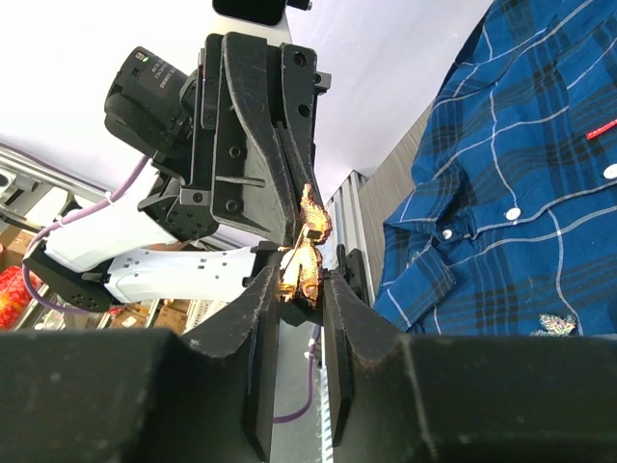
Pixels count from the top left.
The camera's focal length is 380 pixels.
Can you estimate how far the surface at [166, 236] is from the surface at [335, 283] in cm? 29.9 cm.
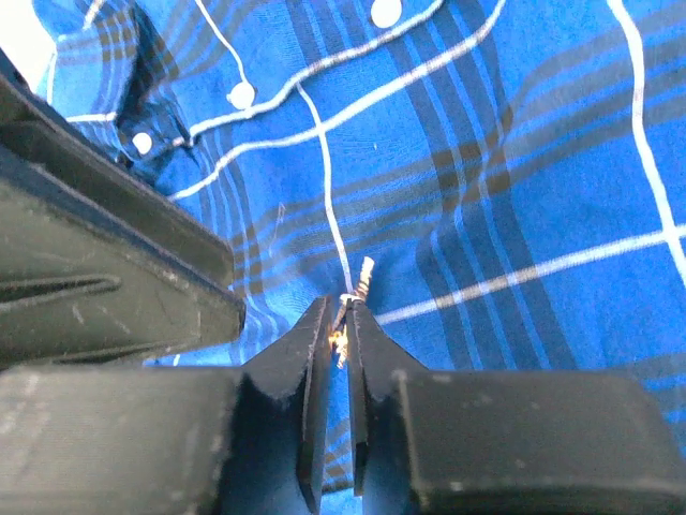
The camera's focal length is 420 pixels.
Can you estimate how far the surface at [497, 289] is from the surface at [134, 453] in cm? 14.1 cm.
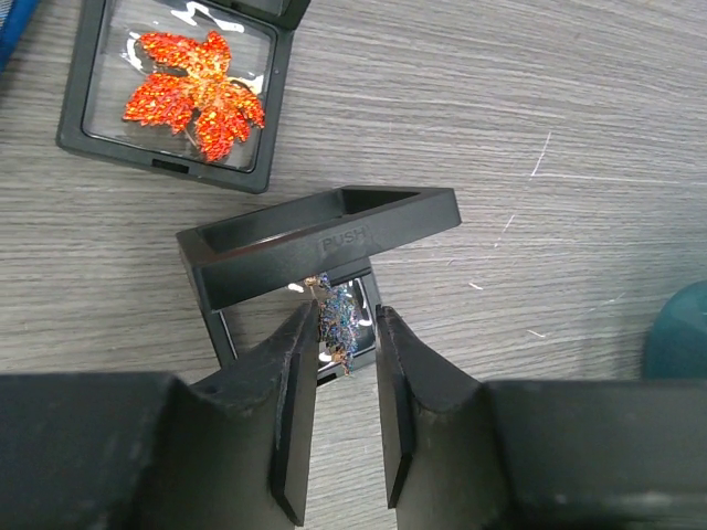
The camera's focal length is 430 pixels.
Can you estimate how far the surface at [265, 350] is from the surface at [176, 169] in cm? 8.6 cm.
